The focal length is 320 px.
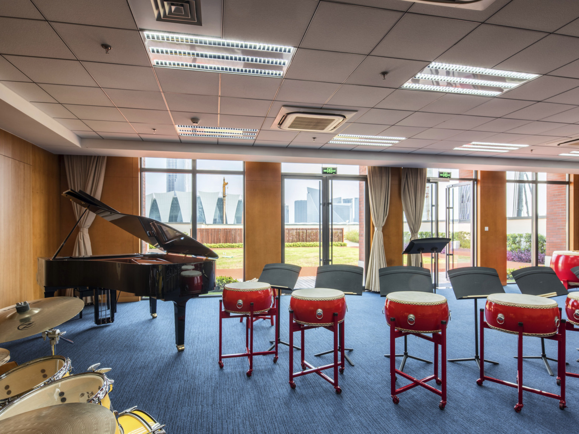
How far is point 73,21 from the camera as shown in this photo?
2.09 meters

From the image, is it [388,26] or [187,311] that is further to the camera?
[187,311]

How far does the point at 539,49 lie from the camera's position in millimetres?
2443

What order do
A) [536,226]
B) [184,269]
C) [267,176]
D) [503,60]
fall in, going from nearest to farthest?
1. [503,60]
2. [184,269]
3. [267,176]
4. [536,226]

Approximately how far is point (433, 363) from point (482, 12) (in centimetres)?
291

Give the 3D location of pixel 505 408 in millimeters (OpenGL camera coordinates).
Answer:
(1612, -1429, -2352)

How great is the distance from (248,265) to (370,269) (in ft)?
8.49

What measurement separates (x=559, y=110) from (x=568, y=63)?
140 cm

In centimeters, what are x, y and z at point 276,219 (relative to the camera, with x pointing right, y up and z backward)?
(-26, -6, -645)

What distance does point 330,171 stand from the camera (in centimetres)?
671

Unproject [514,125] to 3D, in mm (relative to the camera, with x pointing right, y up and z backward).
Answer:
(3074, 1247, -4305)

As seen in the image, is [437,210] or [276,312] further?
[437,210]

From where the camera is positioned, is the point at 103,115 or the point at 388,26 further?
the point at 103,115

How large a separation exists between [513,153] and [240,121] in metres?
5.21

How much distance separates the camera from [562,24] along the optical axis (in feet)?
7.00

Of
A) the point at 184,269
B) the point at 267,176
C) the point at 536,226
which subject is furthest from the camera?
the point at 536,226

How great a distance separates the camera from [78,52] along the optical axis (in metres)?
2.46

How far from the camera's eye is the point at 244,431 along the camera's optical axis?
6.96ft

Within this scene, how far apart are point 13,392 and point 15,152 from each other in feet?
13.2

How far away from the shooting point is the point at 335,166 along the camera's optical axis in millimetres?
6754

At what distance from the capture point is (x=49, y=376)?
5.41 feet

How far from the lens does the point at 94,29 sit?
2174 mm

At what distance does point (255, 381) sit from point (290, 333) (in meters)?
0.59
